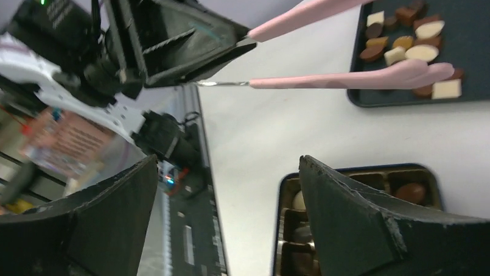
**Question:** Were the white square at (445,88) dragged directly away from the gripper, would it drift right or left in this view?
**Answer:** Right

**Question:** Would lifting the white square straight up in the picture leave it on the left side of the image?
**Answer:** No

